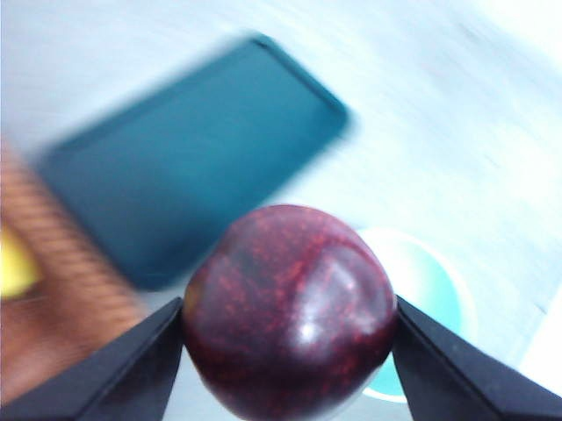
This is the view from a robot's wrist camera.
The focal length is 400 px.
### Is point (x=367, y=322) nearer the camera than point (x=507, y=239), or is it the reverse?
Point (x=367, y=322) is nearer.

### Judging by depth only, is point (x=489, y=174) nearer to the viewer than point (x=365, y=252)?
no

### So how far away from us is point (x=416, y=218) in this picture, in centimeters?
Estimated at 39.1 cm.

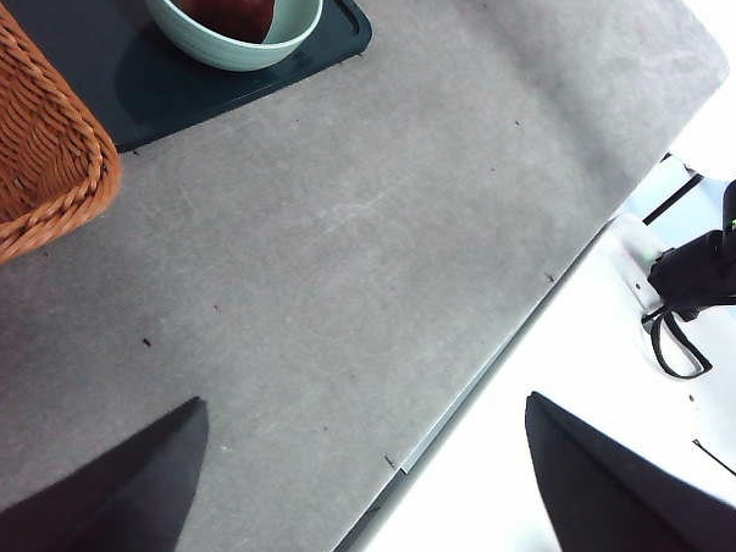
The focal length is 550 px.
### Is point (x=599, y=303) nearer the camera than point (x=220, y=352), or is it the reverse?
Point (x=220, y=352) is nearer.

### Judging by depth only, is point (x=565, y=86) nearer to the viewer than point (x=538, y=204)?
no

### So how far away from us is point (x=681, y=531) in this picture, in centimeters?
Estimated at 7.1 cm.

